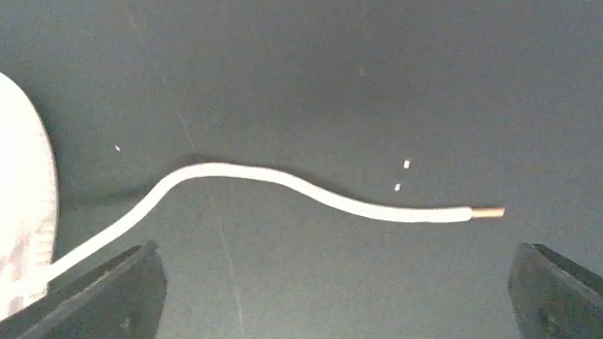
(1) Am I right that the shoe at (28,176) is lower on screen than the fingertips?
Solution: No.
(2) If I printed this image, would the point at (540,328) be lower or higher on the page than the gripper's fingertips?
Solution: In the image, the point at (540,328) appears lower than the gripper's fingertips.
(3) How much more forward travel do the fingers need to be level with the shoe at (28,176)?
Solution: Still 10.9 cm.
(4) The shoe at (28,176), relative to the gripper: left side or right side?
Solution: Hmm, left.
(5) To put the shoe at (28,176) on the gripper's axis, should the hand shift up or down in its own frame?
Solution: It's down.
